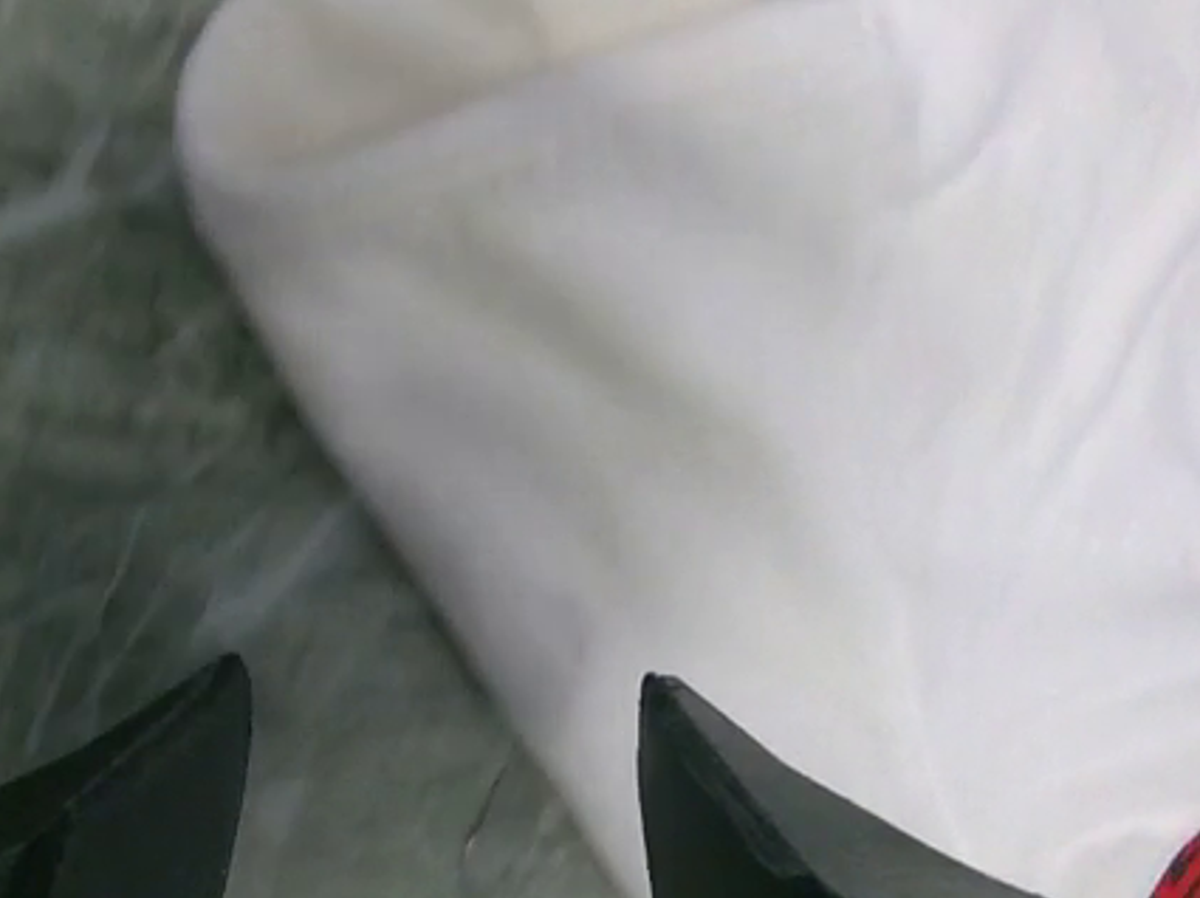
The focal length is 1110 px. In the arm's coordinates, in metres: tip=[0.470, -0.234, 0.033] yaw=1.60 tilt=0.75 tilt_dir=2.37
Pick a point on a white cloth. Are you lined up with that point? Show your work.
White cloth: at (856, 340)
Where the gripper would land if lowered vertically: (381, 644)
Gap right in the image ≈ 0.090 m
Gap up in the image ≈ 0.036 m
Image right, in the arm's axes = (cos(yaw), sin(yaw)) = (cos(1.60), sin(1.60)) = (-0.029, 1.000)
Image up, in the arm's axes = (-sin(yaw), cos(yaw)) = (-1.000, -0.029)
Move = gap right × image right + gap up × image up = 0.090 × (-0.029, 1.000) + 0.036 × (-1.000, -0.029) = (-0.039, 0.089) m
Target = tip + move = (0.470, -0.234) + (-0.039, 0.089) = (0.431, -0.145) m
Length of the move = √((-0.039)² + 0.089²) = 0.097 m
Lined up (within 0.02 m)? 0.097 ≥ 0.02, so no
